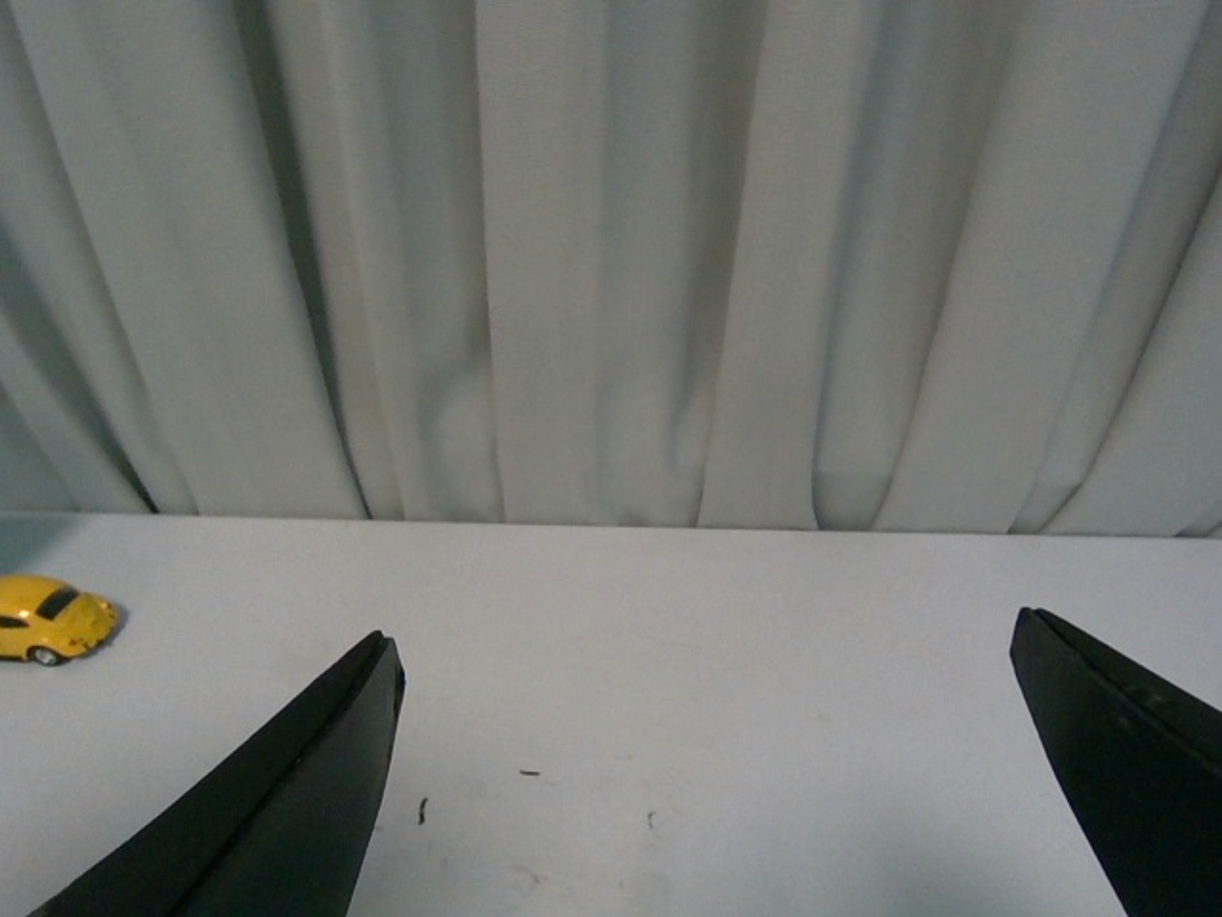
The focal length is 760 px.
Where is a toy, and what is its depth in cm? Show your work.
Location: (52, 621)
Opposite edges: (59, 581), (59, 663)
Size in pixels = 663 - 581 = 82 px
True size ~ 4.8 cm
Depth = focal length * true size / size in pixels = 760 * 4.8 / 82 = 44.5 cm
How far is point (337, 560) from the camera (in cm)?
53.7
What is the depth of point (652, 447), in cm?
51.9
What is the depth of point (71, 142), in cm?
40.9
